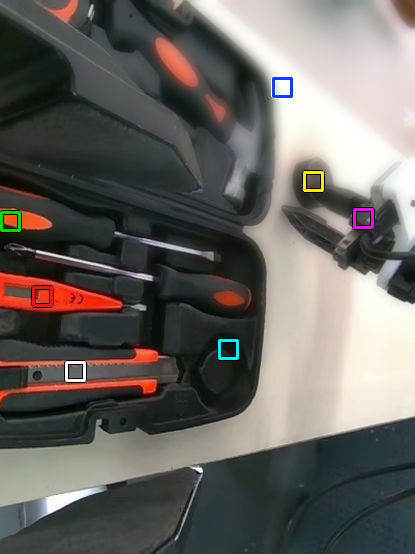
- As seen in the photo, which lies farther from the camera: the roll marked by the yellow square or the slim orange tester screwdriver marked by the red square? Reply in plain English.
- The roll is further away.
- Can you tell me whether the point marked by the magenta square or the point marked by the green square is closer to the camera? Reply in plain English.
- Looks like the point marked by the green square.
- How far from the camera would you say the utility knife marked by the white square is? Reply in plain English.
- 229mm.
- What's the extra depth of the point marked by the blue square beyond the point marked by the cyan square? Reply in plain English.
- Looks like 100mm.
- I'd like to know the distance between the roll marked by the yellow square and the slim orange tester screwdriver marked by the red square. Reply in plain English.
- Best guess: 308mm.
